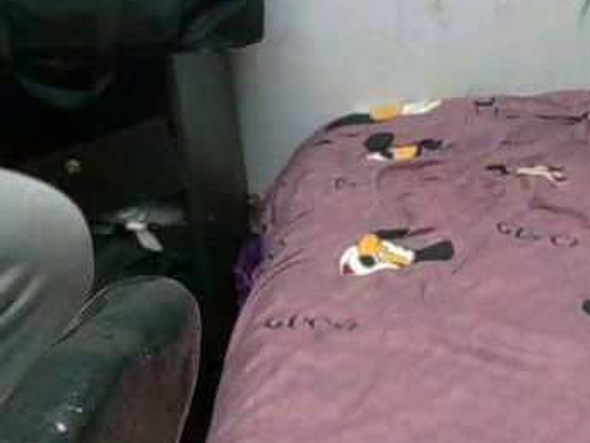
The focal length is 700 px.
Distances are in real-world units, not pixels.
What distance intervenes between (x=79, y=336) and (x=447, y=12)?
131.1 centimetres

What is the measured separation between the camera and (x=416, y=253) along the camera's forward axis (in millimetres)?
806

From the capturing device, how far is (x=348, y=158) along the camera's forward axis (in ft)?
3.821

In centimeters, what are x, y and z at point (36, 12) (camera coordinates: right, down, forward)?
(-33.1, -26.8, 97.0)

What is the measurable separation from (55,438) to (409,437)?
45.4 cm

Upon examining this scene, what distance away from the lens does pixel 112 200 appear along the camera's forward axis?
1.067 metres

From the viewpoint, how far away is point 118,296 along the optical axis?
0.092 metres

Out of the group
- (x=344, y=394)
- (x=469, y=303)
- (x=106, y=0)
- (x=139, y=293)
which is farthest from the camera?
(x=106, y=0)

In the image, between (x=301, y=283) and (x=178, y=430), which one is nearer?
(x=178, y=430)

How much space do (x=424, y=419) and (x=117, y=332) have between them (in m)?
0.456

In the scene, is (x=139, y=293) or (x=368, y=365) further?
(x=368, y=365)

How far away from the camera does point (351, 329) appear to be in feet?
2.163

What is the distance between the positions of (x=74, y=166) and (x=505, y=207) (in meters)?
0.612

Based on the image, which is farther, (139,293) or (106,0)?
(106,0)

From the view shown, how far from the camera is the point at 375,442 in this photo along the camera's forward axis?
1.586ft

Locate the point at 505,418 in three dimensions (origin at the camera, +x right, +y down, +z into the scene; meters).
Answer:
(0.153, 0.144, 0.488)

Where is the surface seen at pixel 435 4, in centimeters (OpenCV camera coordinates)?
(25.9, -39.7, 129.0)

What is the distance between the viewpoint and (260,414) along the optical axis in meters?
0.548

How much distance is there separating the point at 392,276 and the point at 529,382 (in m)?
0.255

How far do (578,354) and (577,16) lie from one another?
914mm

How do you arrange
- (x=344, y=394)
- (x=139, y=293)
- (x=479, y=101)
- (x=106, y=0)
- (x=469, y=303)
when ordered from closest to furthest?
1. (x=139, y=293)
2. (x=344, y=394)
3. (x=469, y=303)
4. (x=106, y=0)
5. (x=479, y=101)

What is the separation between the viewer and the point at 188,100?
1.048 m

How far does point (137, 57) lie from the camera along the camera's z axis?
984 mm
